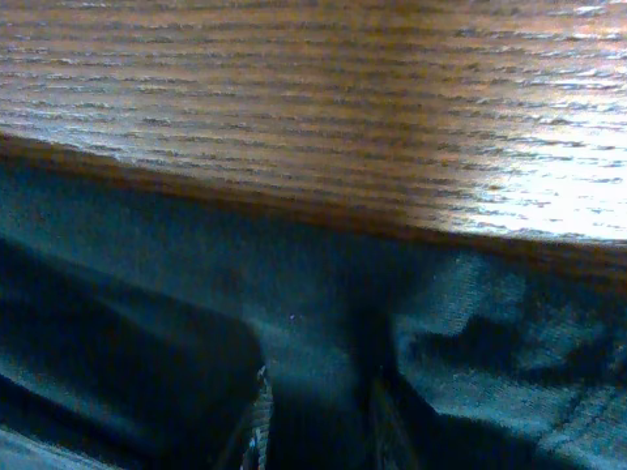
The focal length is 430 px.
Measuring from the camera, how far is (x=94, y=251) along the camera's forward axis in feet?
0.306

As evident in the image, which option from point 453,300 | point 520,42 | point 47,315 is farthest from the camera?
point 47,315

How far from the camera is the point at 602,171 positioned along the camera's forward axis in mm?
66

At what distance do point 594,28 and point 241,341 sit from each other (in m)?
0.086

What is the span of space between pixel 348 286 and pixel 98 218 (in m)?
0.054

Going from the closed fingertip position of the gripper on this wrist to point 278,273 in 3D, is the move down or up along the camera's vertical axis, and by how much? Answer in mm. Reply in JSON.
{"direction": "up", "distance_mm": 27}

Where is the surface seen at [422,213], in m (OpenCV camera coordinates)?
(0.020, -0.004, 0.076)

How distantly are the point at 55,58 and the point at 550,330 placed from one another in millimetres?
104

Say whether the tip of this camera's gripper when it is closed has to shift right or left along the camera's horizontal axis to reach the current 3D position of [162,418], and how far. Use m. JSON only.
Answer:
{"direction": "left", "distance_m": 0.041}

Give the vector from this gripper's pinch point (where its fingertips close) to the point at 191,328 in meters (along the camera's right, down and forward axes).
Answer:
(-0.029, -0.013, 0.003)

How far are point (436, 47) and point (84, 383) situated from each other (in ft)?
0.371

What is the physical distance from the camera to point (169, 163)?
8.2 cm

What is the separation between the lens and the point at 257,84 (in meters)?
0.071

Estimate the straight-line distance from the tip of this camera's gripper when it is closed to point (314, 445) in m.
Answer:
0.022

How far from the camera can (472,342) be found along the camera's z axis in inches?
3.26

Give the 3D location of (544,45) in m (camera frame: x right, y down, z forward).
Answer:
(0.033, -0.027, 0.060)

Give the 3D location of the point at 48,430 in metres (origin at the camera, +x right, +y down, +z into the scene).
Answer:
(-0.075, 0.056, 0.121)

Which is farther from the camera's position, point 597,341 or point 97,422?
point 97,422

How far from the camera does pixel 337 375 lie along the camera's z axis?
0.094 meters

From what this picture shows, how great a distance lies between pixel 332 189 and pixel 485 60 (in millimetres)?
32

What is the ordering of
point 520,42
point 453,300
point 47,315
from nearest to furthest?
point 520,42 → point 453,300 → point 47,315

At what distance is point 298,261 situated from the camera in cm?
8.4

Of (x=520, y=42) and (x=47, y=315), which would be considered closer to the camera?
(x=520, y=42)

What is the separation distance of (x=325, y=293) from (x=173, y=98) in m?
0.046

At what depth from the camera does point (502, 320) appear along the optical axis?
8.0 centimetres

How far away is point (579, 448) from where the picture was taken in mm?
86
